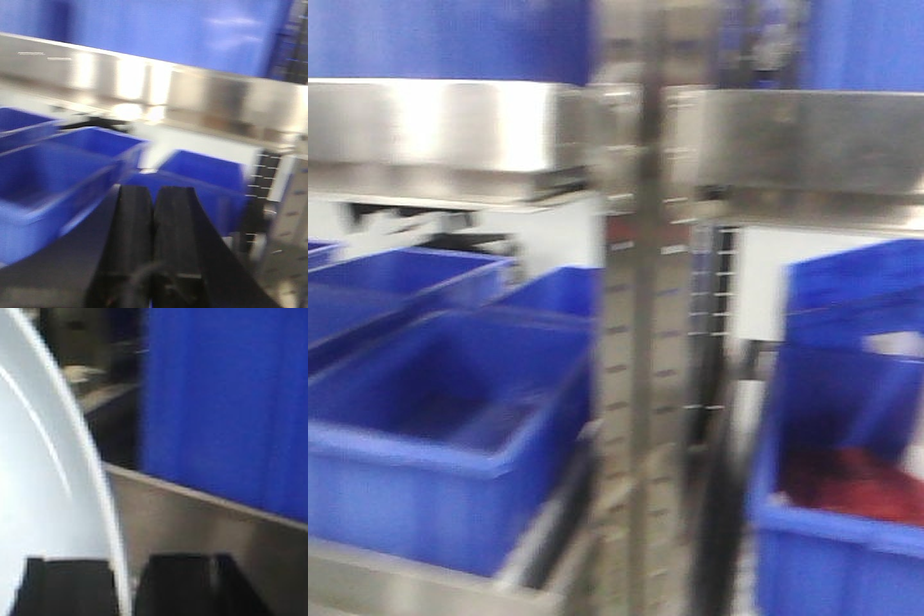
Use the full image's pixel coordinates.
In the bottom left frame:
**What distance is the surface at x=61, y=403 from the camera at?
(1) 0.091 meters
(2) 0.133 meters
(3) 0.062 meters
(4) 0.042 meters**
2

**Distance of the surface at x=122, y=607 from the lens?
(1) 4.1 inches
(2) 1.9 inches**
1

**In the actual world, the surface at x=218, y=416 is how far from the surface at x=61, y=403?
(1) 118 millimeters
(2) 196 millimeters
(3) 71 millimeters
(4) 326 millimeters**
4

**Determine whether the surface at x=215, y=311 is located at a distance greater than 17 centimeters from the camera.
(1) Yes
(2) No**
1

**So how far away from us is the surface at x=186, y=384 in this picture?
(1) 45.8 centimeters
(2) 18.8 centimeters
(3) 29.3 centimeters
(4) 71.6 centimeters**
1

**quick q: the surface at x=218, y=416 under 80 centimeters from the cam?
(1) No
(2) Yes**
2

